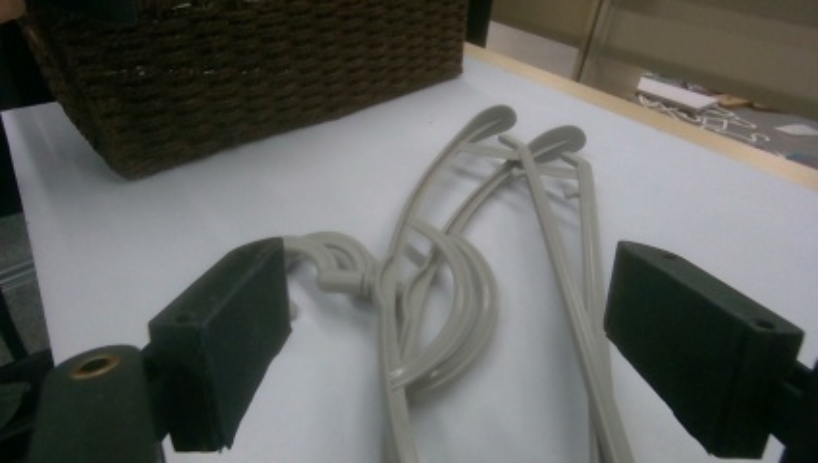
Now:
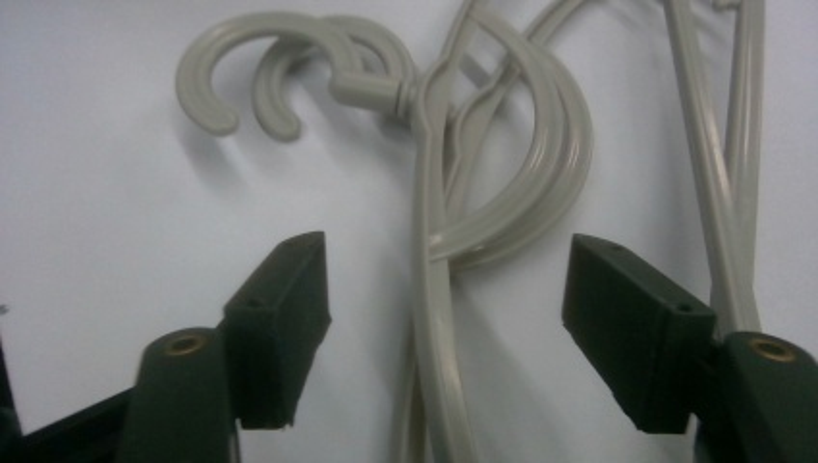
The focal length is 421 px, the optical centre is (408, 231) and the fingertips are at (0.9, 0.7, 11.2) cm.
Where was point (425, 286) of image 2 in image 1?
[389, 406]
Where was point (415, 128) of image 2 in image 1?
[375, 302]
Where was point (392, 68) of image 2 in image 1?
[357, 263]
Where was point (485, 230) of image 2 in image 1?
[431, 359]
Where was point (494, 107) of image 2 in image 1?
[430, 279]
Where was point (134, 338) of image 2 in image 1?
out of view
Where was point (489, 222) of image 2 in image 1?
[432, 357]
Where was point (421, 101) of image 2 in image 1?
[377, 284]
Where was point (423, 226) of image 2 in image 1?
[385, 367]
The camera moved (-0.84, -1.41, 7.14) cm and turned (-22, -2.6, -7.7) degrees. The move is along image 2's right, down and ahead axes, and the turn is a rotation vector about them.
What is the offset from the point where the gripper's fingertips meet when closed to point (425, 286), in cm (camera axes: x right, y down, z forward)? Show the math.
Same point in image 1: (389, 406)
Lens distortion: small
Corrected for the turn = (389, 406) rotated by (22, 2.6, 7.7) degrees = (398, 233)
Disparity in y = 233 − 286 = -53 px
Pixels from centre = 233 − 231 = 2 px
Depth = (focal length × move down − pixels from centre × move ahead) / disparity = (421 × (-1.41) − 2 × 7.14) / (-53) = (-593.61 − 14.28) / (-53) = -607.89 / (-53) = 11.5 cm
Right of the camera = (x − centre x) × depth / focal length = (425 − 408) × 11.5 / 421 = 0.5 cm
Down from the camera = (y − centre y) × depth / focal length = (286 − 231) × 11.5 / 421 = 1.5 cm
From the fingertips = (right, down, depth) − fingertips = (0.5, 1.5, 11.5) − (0.9, 0.7, 11.2) = (-0.4, 0.8, 0.3) cm
Between the fingers? yes
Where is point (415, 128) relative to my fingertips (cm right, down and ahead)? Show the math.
Same point in image 1: (375, 302)
Lens distortion: small
Corrected for the turn = (375, 302) rotated by (22, 2.6, 7.7) degrees = (396, 135)
Disparity in x = 396 − 415 = -19 px
Pixels from centre = 396 − 408 = -12 px
Depth = (focal length × move right − pixels from centre × move ahead) / disparity = (421 × (-0.84) − (-12) × 7.14) / (-19) = (-353.64 − (-85.68)) / (-19) = -267.96 / (-19) = 14.1 cm
Right of the camera = (x − centre x) × depth / focal length = (415 − 408) × 14.1 / 421 = 0.2 cm
Down from the camera = (y − centre y) × depth / focal length = (128 − 231) × 14.1 / 421 = -3.4 cm
From the fingertips = (right, down, depth) − fingertips = (0.2, -3.4, 14.1) − (0.9, 0.7, 11.2) = (-0.7, -4.1, 2.9) cm
Between the fingers? no
